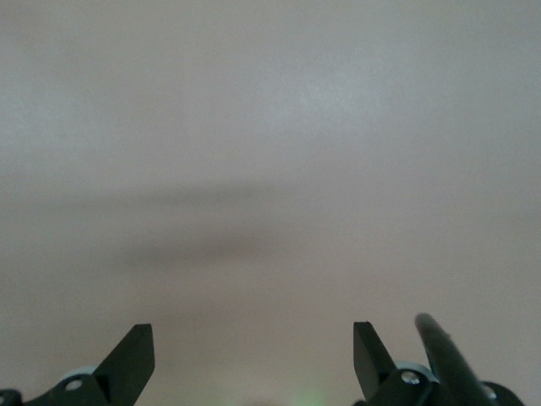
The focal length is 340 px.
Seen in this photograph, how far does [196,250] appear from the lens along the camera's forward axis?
0.628m

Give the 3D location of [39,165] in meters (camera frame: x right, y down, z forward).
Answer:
(-0.408, -0.067, 0.602)

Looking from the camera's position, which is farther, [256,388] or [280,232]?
[256,388]

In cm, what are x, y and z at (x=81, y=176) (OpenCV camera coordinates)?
(-33.5, -4.7, 60.5)

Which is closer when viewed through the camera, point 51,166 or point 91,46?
point 91,46

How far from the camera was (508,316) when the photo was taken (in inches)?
25.40

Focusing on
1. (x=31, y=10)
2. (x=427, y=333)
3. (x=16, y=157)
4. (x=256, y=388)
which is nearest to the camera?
(x=427, y=333)

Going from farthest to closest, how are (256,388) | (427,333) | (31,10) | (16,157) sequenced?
(256,388)
(16,157)
(31,10)
(427,333)

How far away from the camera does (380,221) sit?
24.10 inches

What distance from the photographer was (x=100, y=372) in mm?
116

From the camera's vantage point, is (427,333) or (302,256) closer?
(427,333)

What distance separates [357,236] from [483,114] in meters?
0.302

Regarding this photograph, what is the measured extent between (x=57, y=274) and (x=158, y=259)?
0.641ft

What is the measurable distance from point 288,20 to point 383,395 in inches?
22.72

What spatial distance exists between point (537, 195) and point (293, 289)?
474 millimetres

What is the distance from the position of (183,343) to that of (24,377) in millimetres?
329

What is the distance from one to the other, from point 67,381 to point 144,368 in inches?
1.49

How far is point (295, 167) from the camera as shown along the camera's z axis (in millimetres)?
596

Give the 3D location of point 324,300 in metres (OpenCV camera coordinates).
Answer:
(0.103, 0.185, 0.643)

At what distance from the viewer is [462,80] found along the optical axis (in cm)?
56.3

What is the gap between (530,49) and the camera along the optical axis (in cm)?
55.1

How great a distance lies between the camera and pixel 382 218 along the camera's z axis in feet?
2.006

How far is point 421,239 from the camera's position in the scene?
618mm
